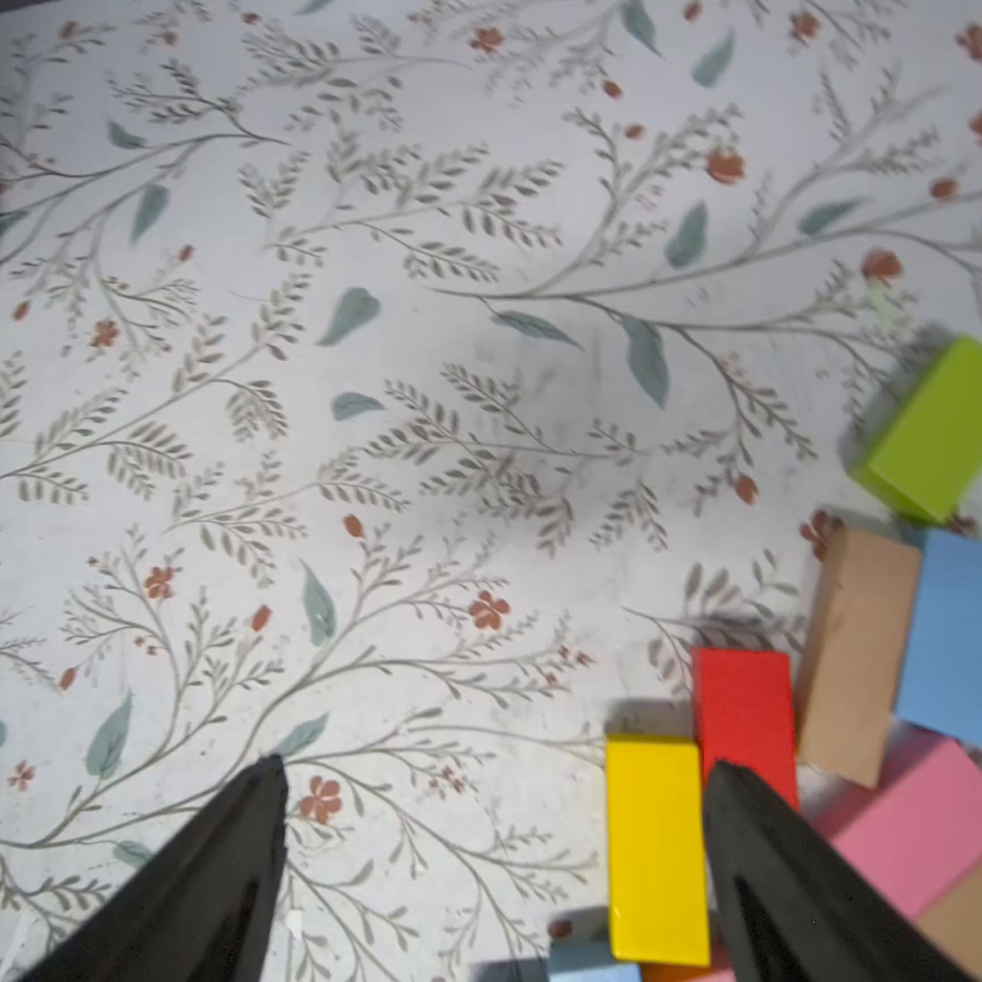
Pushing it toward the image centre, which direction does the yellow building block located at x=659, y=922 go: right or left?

left

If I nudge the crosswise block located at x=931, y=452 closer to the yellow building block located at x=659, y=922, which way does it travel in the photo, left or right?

left

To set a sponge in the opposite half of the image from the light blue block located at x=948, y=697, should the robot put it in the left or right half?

left

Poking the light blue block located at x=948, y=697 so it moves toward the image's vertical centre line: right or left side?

right

